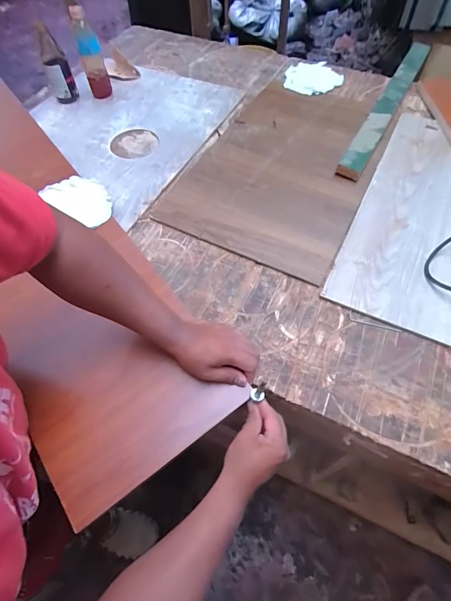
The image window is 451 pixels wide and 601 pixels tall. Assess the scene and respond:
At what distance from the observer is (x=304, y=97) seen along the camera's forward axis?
916mm

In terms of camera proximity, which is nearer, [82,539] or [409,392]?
[409,392]

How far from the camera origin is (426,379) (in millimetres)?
526

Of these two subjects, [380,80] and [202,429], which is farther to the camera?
[380,80]

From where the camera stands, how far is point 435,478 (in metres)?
0.493

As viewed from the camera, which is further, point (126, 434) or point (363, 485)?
point (363, 485)

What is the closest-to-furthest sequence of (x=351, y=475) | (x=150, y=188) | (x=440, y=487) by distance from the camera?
(x=440, y=487) < (x=150, y=188) < (x=351, y=475)

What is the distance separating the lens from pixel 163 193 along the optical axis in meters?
0.747

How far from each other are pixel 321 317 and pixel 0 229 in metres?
0.467

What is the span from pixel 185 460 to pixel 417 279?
0.962 m

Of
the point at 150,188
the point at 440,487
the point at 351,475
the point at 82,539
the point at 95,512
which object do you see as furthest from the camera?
the point at 82,539

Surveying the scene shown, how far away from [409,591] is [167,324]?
46.01 inches

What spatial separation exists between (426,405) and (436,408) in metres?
0.014

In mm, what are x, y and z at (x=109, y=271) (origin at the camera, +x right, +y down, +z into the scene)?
(-138, -34, 413)

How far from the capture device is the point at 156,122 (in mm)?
873

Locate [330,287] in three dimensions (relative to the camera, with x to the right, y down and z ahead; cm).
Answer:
(18.3, -2.2, 60.7)

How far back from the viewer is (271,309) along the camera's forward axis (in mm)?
596

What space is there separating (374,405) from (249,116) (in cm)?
72.9

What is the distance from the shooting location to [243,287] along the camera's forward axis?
62.4 centimetres

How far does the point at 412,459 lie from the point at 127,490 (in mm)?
388

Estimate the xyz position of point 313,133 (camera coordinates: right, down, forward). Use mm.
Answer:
(213, -404, 852)

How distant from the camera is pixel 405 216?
0.692 meters

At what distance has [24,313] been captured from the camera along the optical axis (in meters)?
0.564
